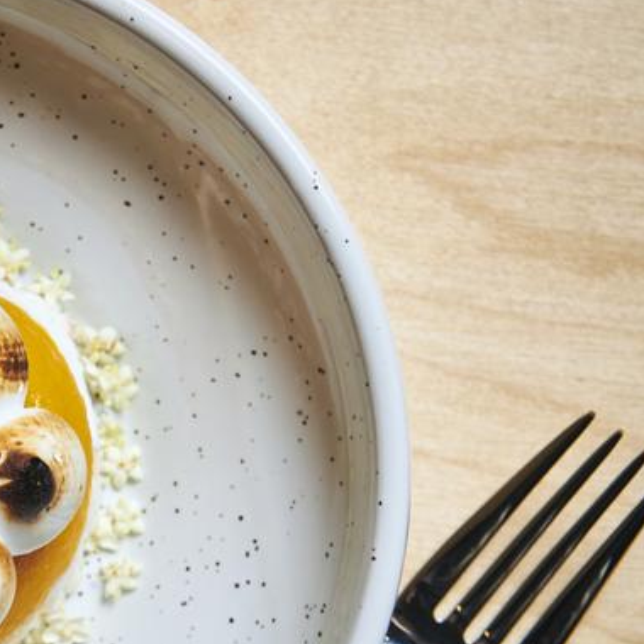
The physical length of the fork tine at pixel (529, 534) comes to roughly 0.045m.
